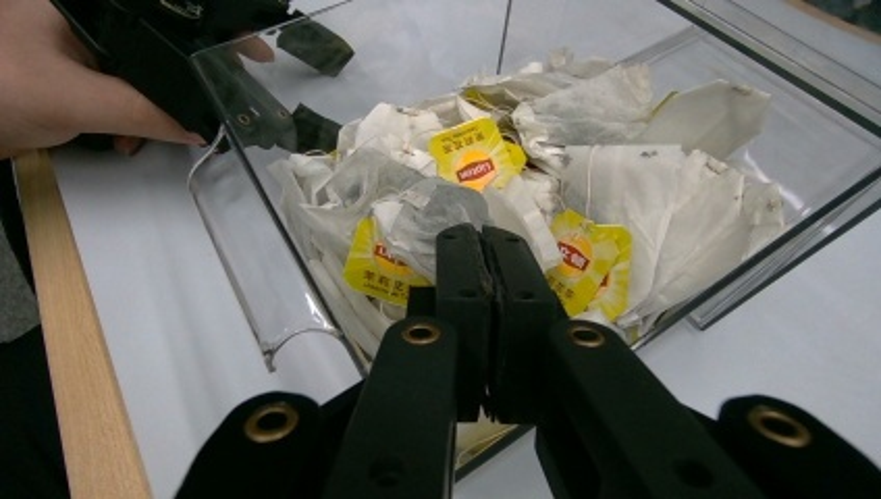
required jaw opening for the tea bag seen at (707, 119) (inches): 0.9
